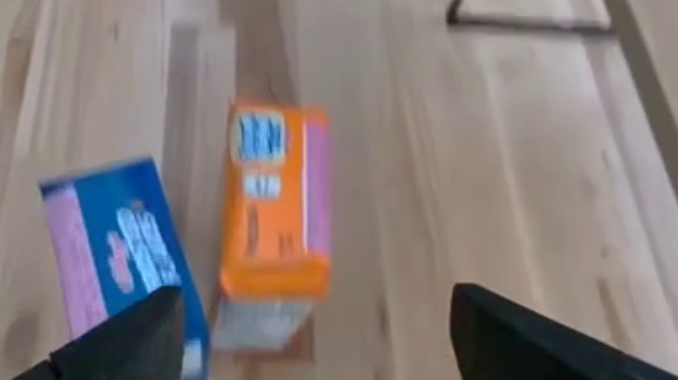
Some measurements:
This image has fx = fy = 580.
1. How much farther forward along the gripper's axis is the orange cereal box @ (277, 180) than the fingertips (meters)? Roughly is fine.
About 0.10m
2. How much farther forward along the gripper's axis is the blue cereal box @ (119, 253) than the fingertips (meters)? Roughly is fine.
About 0.08m
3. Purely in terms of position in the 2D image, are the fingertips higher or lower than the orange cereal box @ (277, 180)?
Lower
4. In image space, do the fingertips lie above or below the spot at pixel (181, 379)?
Above
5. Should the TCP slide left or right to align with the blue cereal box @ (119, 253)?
Left
